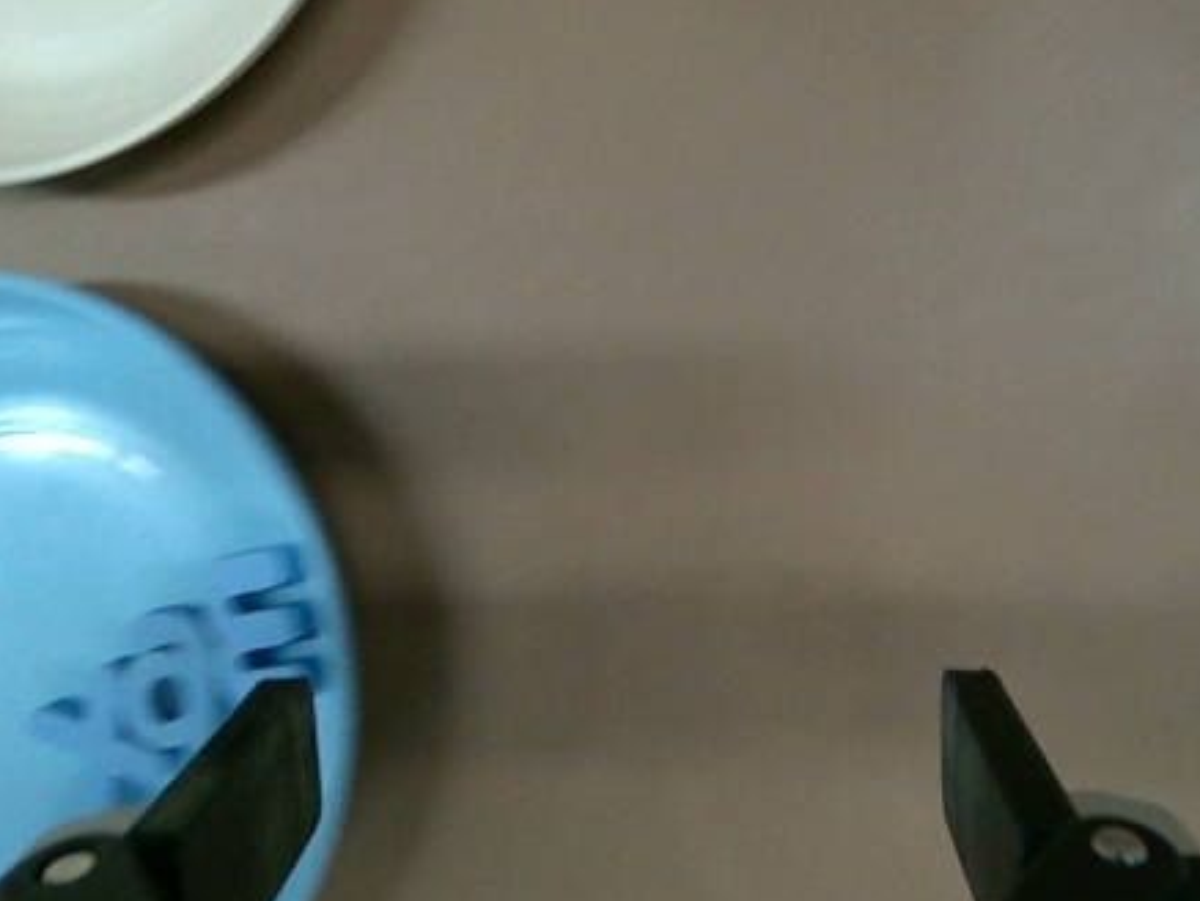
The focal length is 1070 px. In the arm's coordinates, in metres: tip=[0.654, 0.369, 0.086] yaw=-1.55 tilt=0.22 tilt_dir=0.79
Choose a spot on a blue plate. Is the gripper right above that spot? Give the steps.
Blue plate: pixel (75, 550)
Spot straight below the gripper: (712, 564)
Gap right in the image ≈ -0.168 m
Gap up in the image ≈ 0.002 m
Image right, in the arm's axes = (cos(yaw), sin(yaw)) = (cos(-1.55), sin(-1.55)) = (0.021, -1.000)
Image up, in the arm's axes = (-sin(yaw), cos(yaw)) = (1.000, 0.021)
Move = gap right × image right + gap up × image up = -0.168 × (0.021, -1.000) + 0.002 × (1.000, 0.021) = (-0.002, 0.168) m
New position = tip + move = (0.654, 0.369) + (-0.002, 0.168) = (0.652, 0.537) m
Distance to move = √((-0.002)² + 0.168²) = 0.168 m
Lined up (within 0.02 m)? 0.168 ≥ 0.02, so no
